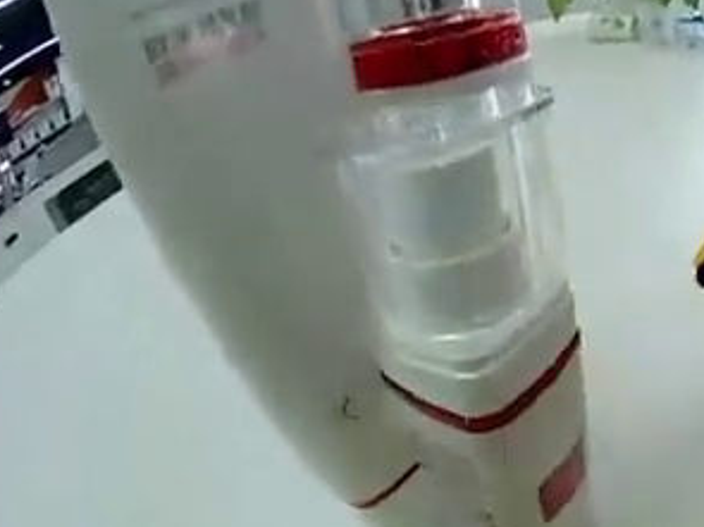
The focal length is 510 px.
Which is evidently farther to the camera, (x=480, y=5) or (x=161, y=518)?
(x=161, y=518)

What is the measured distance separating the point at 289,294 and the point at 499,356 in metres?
0.040

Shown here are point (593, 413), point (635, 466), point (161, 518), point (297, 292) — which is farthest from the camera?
point (161, 518)

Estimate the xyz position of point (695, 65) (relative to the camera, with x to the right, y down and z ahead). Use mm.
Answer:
(446, -303, 549)

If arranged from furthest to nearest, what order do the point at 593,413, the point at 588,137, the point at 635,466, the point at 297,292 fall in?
the point at 588,137 > the point at 593,413 > the point at 635,466 > the point at 297,292

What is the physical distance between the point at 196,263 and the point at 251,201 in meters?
0.014

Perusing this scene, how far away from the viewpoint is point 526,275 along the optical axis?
0.071 metres

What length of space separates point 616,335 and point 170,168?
6.79 inches

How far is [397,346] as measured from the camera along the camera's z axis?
0.255 feet

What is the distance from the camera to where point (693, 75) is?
0.501 m

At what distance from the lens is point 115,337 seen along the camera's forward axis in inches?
13.42

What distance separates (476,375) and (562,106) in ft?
1.551

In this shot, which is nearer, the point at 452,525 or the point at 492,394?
the point at 492,394

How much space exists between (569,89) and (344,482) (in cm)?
54.4

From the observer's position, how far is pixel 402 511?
123 mm

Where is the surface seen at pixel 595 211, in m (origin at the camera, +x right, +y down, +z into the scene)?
(0.137, -0.033, 0.265)

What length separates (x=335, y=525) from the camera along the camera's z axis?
151 mm

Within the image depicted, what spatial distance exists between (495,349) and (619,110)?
17.51 inches

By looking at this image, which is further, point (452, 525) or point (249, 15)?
point (452, 525)

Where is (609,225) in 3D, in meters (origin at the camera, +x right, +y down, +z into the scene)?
(0.137, -0.024, 0.248)

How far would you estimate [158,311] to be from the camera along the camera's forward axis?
34.6 centimetres

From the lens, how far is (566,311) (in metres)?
0.074

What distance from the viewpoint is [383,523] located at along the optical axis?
122mm
